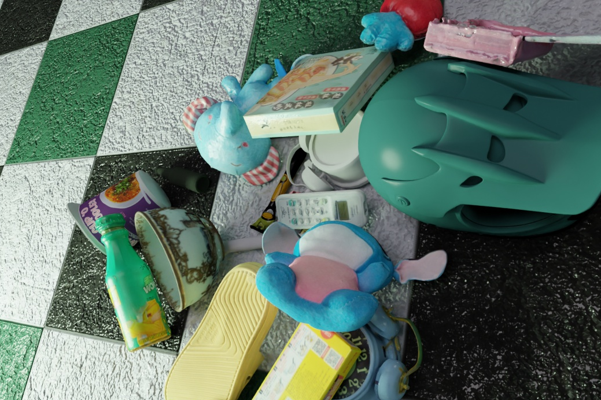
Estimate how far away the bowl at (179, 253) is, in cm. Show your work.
Edge pixels: (139, 211), (185, 308)
Physical size across the line of sight ≈ 16.0 cm
Size in pixels = sqrt((185 - 139)^2 + (308 - 211)^2) = 107 px
Focal length ≈ 530 px
Distance from the camera = focal length * physical size / size in pixels = 530 * 16.0 / 107 = 79.3 cm
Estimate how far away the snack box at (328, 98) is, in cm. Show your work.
Edge pixels: (250, 134), (390, 54)
Physical size across the line of sight ≈ 22.6 cm
Size in pixels = sqrt((390 - 250)^2 + (134 - 54)^2) = 161 px
Distance from the camera = focal length * physical size / size in pixels = 530 * 22.6 / 161 = 74.4 cm
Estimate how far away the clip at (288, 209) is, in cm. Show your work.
Edge pixels: (293, 193), (293, 229)
Physical size across the line of sight ≈ 5.3 cm
Size in pixels = 229 - 193 = 36 px
Distance from the camera = focal length * physical size / size in pixels = 530 * 5.3 / 36 = 78.0 cm
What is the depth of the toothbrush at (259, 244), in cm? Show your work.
Edge pixels: (224, 245), (295, 243)
Physical size across the line of sight ≈ 10.2 cm
Size in pixels = sqrt((295 - 224)^2 + (245 - 243)^2) = 71 px
Distance from the camera = focal length * physical size / size in pixels = 530 * 10.2 / 71 = 76.1 cm
